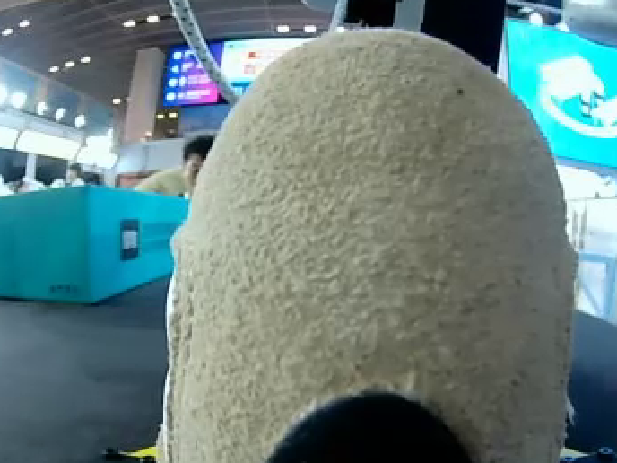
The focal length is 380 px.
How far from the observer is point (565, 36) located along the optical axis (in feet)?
4.218

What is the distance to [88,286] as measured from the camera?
1.295 feet

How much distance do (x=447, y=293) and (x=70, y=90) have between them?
28.396 feet

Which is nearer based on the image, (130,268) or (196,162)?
(130,268)

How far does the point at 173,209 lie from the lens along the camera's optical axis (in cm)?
65.7

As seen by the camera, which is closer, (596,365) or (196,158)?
(596,365)

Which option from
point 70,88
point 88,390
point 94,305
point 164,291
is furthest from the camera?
point 70,88

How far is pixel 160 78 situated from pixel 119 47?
3.963ft

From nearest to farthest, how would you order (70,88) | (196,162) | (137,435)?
1. (137,435)
2. (196,162)
3. (70,88)

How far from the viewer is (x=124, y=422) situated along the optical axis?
0.159m

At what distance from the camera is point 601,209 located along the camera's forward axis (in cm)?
261.5

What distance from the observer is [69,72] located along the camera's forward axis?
251.65 inches

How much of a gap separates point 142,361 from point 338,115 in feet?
0.839

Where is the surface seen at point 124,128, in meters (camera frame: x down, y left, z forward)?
(-2.140, 3.673, 6.765)

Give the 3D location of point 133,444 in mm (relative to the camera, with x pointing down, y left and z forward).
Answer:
(92, 84, 141)

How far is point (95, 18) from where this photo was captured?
234.18 inches

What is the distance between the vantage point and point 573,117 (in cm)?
129.3

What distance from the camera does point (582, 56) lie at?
1.271m

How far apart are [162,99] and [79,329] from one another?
7.770 meters

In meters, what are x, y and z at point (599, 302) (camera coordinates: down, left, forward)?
(0.441, -2.087, 2.115)

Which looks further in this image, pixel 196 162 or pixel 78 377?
pixel 196 162

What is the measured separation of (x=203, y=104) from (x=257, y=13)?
7.290 feet

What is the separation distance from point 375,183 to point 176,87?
8179 mm
